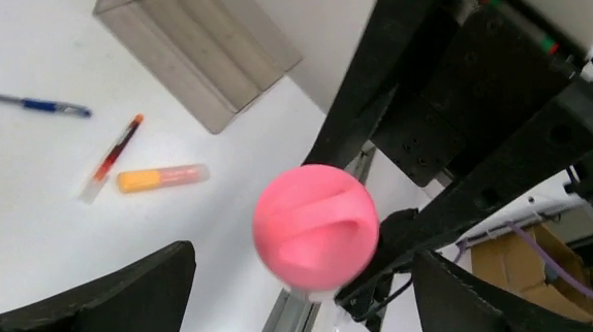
Question: State the distance between the gripper fingertips and the red pen at (97, 180). Tell me briefly.
Answer: My estimate: 38.7 centimeters.

Question: how far left or right do the fingers have to go to be in line with the blue pen at (52, 106)
Tell me briefly.
Answer: 29.0 centimeters left, roughly.

Question: How far ahead of the fingertips, along the gripper's axis, is the blue pen at (52, 106)? Tell me briefly.
Answer: Estimated 28.5 centimeters.

